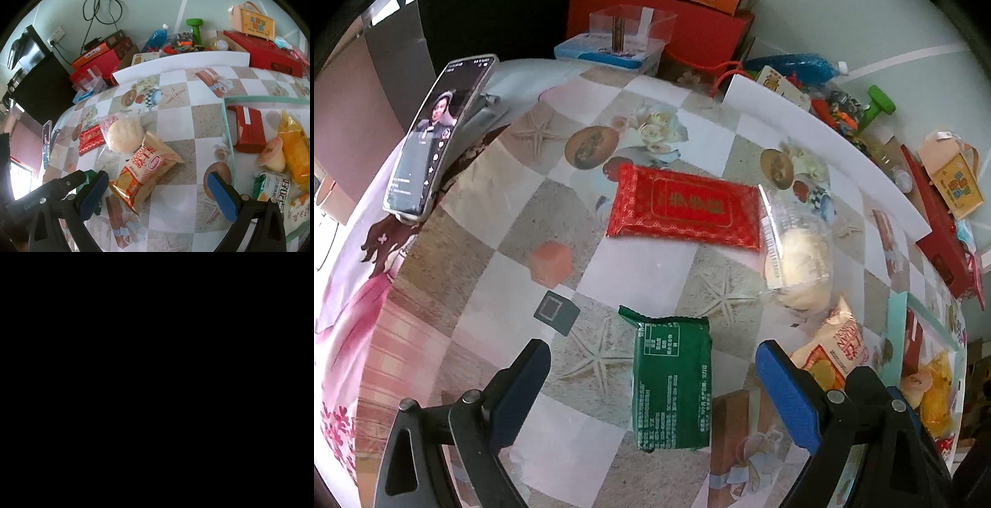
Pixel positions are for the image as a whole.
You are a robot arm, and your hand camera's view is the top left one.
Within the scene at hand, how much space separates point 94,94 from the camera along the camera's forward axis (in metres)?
0.393

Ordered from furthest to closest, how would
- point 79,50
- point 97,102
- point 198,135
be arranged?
1. point 79,50
2. point 97,102
3. point 198,135

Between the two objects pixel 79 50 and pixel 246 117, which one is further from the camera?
pixel 79 50

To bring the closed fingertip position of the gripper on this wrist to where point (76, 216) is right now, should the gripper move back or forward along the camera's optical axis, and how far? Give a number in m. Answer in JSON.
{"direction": "back", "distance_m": 0.084}

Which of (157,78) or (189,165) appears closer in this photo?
(189,165)

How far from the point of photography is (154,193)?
0.496 ft

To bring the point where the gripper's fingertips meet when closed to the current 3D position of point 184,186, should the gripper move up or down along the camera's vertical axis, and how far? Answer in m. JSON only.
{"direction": "down", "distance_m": 0.029}

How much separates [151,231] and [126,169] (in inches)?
3.71

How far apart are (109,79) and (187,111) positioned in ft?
1.353

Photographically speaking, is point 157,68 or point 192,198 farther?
point 157,68

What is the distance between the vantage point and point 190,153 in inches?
6.45

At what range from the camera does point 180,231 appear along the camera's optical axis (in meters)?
0.114

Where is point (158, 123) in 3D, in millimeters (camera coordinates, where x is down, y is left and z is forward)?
(-23, -4, 207)

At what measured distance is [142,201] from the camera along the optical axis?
0.448ft

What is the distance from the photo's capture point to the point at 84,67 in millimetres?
394

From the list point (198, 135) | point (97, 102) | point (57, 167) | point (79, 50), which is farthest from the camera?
point (79, 50)

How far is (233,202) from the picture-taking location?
0.190 ft

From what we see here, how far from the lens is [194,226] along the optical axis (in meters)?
0.113

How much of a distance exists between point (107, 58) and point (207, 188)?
507mm

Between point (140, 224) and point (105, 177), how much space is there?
95 mm

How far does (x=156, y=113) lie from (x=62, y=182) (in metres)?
0.188

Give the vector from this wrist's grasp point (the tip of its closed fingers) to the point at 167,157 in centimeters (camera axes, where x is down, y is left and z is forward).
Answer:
(-1.3, -1.1, 0.6)

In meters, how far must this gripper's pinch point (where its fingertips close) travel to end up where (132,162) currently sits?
0.037

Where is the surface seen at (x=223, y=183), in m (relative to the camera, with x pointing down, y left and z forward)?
(0.037, -0.053, 0.079)

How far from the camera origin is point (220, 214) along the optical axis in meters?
0.110

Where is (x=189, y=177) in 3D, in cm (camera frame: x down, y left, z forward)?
(5.5, -4.4, 14.7)

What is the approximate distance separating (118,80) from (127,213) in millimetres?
351
